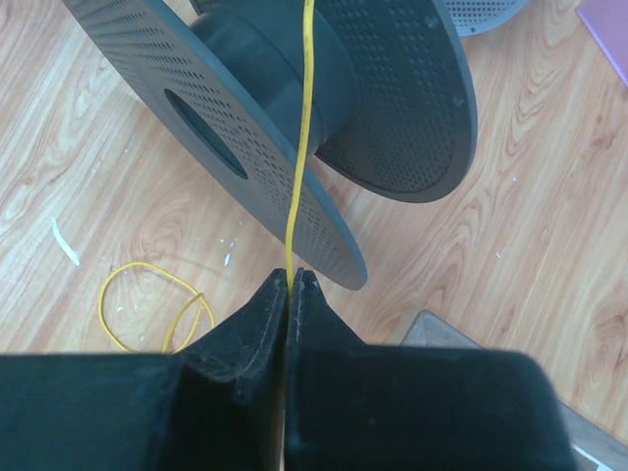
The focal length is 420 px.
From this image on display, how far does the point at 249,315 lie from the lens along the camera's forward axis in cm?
10.2

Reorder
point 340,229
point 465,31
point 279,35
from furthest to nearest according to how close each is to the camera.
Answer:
point 465,31 → point 279,35 → point 340,229

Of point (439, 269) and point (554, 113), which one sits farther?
point (554, 113)

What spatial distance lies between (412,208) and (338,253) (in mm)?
189

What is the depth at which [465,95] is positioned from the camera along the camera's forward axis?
139 millimetres

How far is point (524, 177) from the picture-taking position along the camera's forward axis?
1.161ft

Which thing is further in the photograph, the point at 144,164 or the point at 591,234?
the point at 591,234

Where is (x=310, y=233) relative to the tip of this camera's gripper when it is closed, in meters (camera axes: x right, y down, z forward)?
(0.008, -0.018, 0.010)

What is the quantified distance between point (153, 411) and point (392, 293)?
30.3 centimetres

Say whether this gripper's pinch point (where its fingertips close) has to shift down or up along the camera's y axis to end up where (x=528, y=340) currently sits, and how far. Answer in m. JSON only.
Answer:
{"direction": "down", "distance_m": 0.071}

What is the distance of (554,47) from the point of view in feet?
1.180

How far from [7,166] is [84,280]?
8.7cm

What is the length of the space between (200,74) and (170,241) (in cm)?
19.4

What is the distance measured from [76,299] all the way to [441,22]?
0.873ft

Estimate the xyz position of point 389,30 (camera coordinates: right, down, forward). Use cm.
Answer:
(2.5, -6.9, 14.1)

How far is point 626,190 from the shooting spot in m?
0.380

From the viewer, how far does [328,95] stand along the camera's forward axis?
0.178 meters

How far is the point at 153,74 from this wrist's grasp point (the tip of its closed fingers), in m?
0.093

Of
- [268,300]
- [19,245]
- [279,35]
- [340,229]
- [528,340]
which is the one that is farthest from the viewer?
[528,340]

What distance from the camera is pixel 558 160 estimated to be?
14.25 inches

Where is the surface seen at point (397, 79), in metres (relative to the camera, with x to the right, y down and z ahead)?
(0.032, -0.059, 0.159)

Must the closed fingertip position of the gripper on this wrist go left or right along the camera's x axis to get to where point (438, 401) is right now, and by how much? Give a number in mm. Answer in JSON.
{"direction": "right", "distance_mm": 19}

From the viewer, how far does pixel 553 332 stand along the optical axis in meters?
0.363

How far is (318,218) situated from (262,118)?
4.3 cm

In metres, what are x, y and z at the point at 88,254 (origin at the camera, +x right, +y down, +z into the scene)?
(-0.149, 0.013, 0.274)

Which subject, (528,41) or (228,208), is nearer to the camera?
(228,208)

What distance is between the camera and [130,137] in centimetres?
27.9
